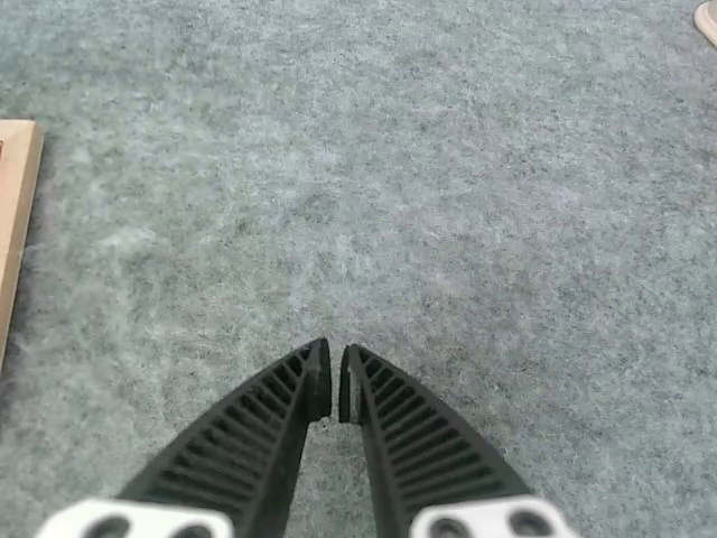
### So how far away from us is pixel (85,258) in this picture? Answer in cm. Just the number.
17.9

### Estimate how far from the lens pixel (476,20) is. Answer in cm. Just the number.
25.7

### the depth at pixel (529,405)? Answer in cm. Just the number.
17.7

